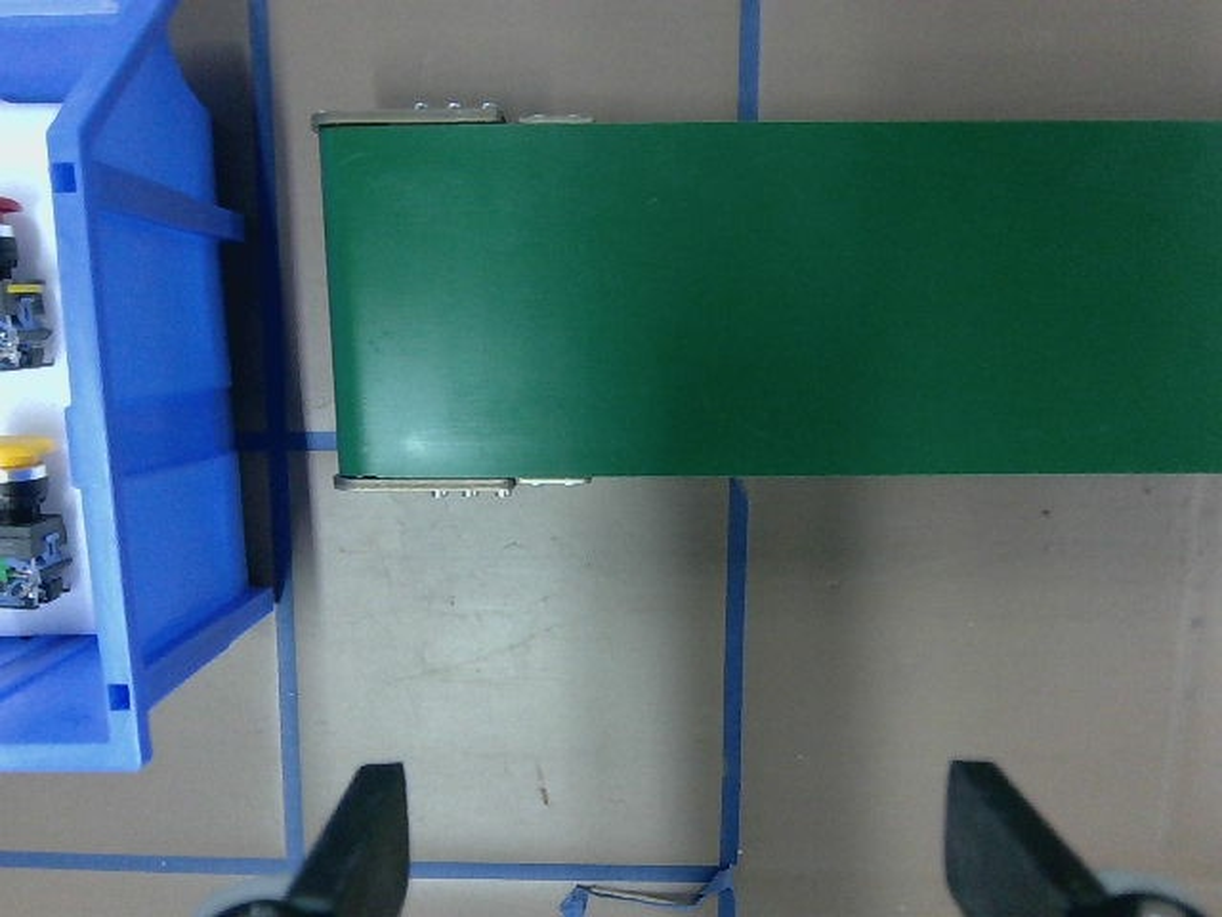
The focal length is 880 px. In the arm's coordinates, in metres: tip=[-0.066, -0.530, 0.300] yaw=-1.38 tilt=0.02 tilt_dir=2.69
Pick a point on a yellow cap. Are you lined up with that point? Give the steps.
Yellow cap: pixel (20, 449)
Going straight down, the gripper lands at: (647, 498)
Offset right in the picture ≈ -0.306 m
Offset up in the picture ≈ 0.034 m
Picture right, in the arm's axes = (cos(yaw), sin(yaw)) = (cos(-1.38), sin(-1.38)) = (0.190, -0.982)
Picture up, in the arm's axes = (-sin(yaw), cos(yaw)) = (0.982, 0.190)
Move = offset right · picture right + offset up · picture up = -0.306 · (0.190, -0.982) + 0.034 · (0.982, 0.190) = (-0.025, 0.307) m
New position = tip + move = (-0.066, -0.530) + (-0.025, 0.307) = (-0.091, -0.223) m
Distance to move = √((-0.025)² + 0.307²) = 0.308 m
Lined up (within 0.02 m)? 0.308 ≥ 0.02, so no
